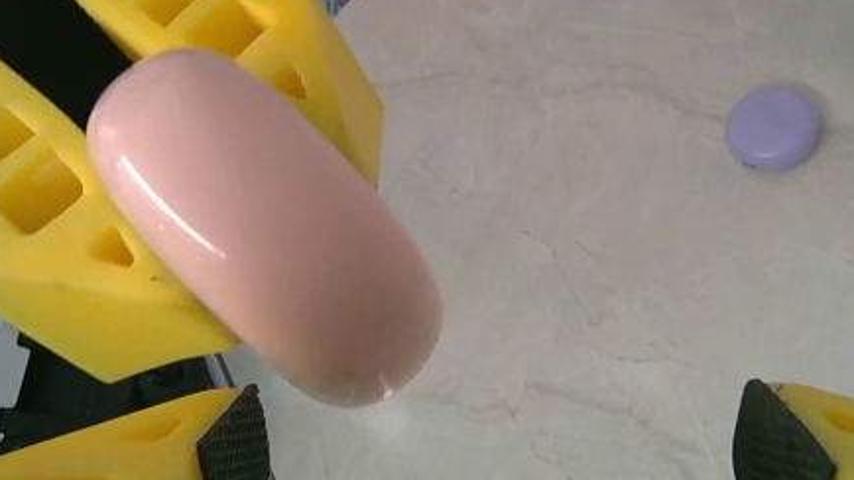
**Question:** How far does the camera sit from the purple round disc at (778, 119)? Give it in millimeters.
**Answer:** It's about 417 mm away.

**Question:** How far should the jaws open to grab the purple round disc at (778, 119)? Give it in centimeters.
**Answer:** Something like 5 cm.

